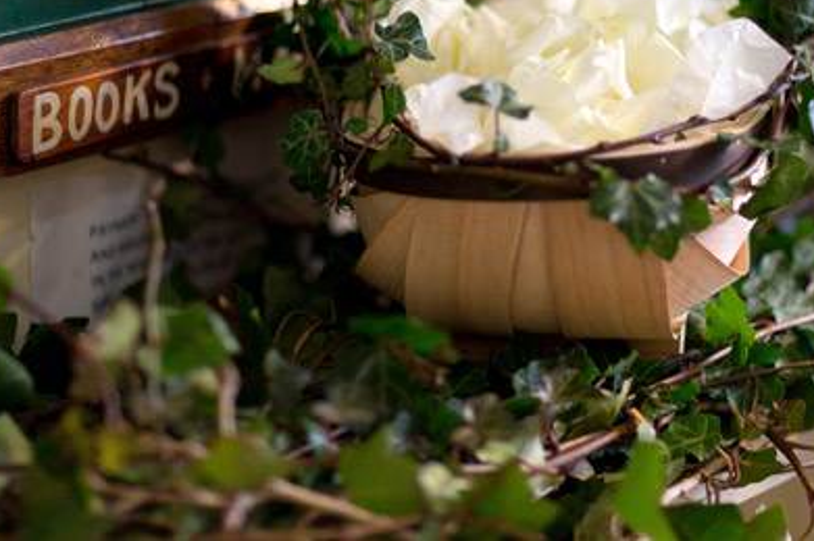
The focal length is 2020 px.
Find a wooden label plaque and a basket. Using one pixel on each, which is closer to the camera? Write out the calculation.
Wooden label plaque: at (125, 100), depth ≈ 115.0 cm
Basket: at (538, 207), depth ≈ 100.8 cm
Comparison: 100.8 < 115.0
Closer: basket
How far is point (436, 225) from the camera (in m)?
1.03
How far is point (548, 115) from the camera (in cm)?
102.3
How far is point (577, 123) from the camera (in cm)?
102.7
